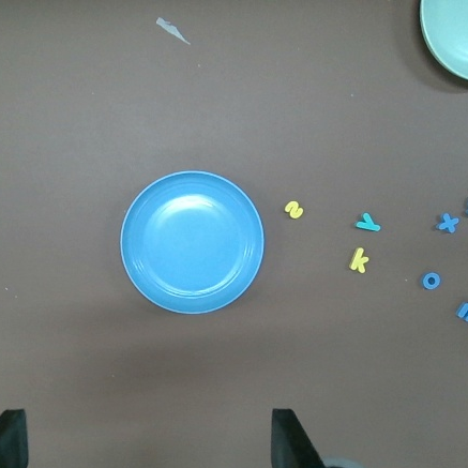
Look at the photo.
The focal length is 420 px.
- Quick check: the blue plate wider than 30 cm? Write 1 for yes and 0 for no.
- 0
- Camera distance of the blue plate? In centimetres, please.
- The blue plate sits about 58.5 cm away.
